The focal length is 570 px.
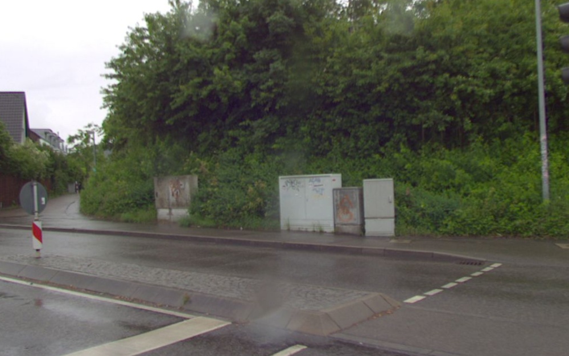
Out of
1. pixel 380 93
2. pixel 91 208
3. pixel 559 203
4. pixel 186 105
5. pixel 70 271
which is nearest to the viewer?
pixel 70 271

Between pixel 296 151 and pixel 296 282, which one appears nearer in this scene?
pixel 296 282

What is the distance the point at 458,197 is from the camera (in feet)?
50.6

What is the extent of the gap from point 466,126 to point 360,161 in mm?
3579

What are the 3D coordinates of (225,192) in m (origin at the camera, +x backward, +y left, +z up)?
(-18.00, 1.88, -0.46)

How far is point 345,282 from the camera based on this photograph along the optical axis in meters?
15.2

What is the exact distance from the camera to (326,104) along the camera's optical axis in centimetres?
1918

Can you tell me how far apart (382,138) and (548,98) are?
497 centimetres

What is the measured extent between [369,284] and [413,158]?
15.6ft

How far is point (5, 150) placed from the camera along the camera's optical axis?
28921mm

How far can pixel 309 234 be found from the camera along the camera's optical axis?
15852 millimetres

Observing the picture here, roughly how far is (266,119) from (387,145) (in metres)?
4.29

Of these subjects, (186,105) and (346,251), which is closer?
(346,251)

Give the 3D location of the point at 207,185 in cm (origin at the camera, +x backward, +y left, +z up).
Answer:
(-1956, 266, -24)

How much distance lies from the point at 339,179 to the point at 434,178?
9.51 feet

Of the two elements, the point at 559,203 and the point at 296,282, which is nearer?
the point at 559,203

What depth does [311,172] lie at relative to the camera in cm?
1857

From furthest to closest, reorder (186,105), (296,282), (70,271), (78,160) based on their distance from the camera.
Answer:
1. (78,160)
2. (186,105)
3. (296,282)
4. (70,271)

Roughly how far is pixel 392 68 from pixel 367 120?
2104 millimetres

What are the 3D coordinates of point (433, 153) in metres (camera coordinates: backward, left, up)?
(-18.52, -4.78, 0.77)

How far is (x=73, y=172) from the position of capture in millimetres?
47356

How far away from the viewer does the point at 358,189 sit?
49.4ft

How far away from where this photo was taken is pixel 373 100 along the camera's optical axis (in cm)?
1815
